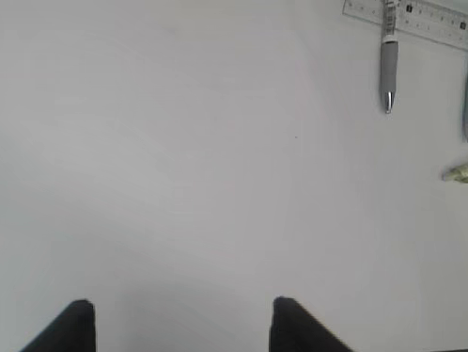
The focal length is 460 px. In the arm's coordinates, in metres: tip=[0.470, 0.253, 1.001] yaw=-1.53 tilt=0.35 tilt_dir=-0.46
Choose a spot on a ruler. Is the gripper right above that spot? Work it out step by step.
Ruler: at (429, 21)
Going straight down, the gripper lands at: (126, 233)
Offset right in the picture ≈ 0.245 m
Offset up in the picture ≈ 0.171 m
Picture right, in the arm's axes = (cos(yaw), sin(yaw)) = (cos(-1.53), sin(-1.53)) = (0.041, -0.999)
Picture up, in the arm's axes = (-sin(yaw), cos(yaw)) = (0.999, 0.041)
Move = offset right · picture right + offset up · picture up = 0.245 · (0.041, -0.999) + 0.171 · (0.999, 0.041) = (0.181, -0.238) m
New position = tip + move = (0.470, 0.253) + (0.181, -0.238) = (0.651, 0.015) m
Length of the move = √(0.181² + (-0.238)²) = 0.299 m
Lined up (within 0.02 m)? 0.299 ≥ 0.02, so no
